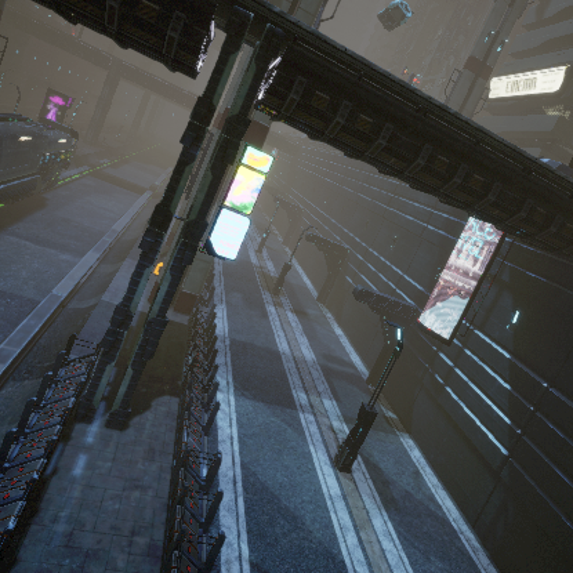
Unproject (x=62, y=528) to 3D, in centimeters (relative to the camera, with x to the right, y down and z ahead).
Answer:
(-473, 513, 1059)

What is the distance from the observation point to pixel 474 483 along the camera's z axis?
16496 mm

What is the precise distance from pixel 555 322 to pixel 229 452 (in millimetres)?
12002

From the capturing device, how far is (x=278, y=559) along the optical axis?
11.9m

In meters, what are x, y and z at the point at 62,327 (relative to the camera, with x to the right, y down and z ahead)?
(-9.08, 1.59, 19.48)

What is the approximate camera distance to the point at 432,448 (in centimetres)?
1916

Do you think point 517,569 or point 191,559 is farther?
point 517,569

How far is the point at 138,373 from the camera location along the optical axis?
13.4 meters

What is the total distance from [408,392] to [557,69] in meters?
30.6

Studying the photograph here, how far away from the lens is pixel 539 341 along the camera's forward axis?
15.5m

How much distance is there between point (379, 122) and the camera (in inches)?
475

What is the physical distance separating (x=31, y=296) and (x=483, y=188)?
19.6 m

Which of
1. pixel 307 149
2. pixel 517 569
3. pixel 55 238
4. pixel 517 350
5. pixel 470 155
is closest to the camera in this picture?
pixel 470 155

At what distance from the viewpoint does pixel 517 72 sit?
127 ft

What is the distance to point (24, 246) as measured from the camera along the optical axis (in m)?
25.8

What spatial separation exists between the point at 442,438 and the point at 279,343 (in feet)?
31.8

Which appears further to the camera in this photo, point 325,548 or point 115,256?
point 115,256

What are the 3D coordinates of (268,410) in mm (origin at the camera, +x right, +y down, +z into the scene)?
(-594, 4782, 18001)

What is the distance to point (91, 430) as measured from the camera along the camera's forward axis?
533 inches

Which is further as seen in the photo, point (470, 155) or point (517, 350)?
point (517, 350)

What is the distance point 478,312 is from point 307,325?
12546 millimetres

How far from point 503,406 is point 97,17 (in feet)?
56.8

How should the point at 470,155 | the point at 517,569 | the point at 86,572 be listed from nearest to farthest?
the point at 86,572 < the point at 470,155 < the point at 517,569
